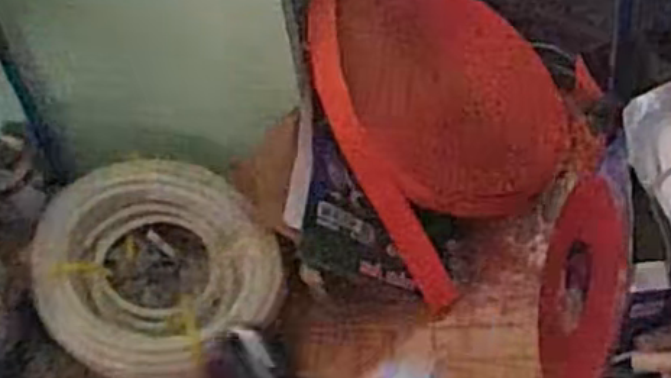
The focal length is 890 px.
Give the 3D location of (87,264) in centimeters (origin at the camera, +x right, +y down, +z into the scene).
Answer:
(-42.9, 13.1, 157.6)

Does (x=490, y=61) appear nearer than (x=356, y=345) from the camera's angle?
No

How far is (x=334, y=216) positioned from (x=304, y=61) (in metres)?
0.287

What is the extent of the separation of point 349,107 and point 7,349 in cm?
69.1

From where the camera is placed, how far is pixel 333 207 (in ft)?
4.996

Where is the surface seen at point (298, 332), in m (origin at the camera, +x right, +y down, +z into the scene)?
(-0.060, 0.239, 1.493)

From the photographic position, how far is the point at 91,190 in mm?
1588

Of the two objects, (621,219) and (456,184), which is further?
(456,184)

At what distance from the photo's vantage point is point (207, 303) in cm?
159.1

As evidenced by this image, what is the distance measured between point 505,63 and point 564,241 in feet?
1.457

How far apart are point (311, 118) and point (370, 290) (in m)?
0.317

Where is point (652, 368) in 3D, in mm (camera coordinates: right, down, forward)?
(437, 247, 1195)

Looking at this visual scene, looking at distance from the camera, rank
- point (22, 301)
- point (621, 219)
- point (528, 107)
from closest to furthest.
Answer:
point (621, 219) < point (22, 301) < point (528, 107)

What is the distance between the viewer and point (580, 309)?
138.2cm

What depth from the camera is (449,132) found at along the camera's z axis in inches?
63.97

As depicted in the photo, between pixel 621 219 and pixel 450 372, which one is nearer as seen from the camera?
pixel 621 219

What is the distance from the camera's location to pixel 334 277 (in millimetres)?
1507

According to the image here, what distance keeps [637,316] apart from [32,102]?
1115 mm

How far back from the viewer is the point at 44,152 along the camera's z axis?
1692 mm

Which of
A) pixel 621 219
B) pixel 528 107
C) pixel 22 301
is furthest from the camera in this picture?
pixel 528 107

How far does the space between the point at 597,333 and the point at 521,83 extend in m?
0.593

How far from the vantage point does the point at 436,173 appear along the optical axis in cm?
161.9

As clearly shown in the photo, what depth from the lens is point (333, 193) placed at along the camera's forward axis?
153.5 cm
